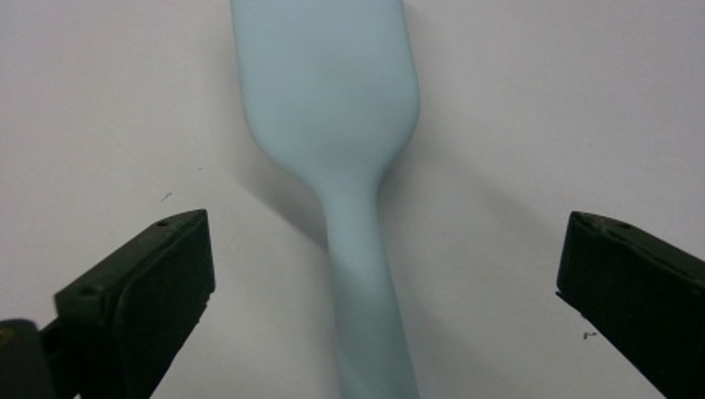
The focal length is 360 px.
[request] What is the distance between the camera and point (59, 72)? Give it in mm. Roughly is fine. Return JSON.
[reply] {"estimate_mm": 177}
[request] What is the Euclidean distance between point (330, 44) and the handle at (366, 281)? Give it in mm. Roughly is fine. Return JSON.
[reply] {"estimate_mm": 90}
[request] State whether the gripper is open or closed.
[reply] The gripper is open.
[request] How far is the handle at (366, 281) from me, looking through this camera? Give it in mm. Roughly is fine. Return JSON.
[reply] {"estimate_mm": 127}
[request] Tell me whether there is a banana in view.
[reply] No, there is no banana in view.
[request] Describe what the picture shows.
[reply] A pale blue spatula-like utensil lies on a plain light surface between two dark gripper fingers.
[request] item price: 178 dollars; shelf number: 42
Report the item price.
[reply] 178 dollars
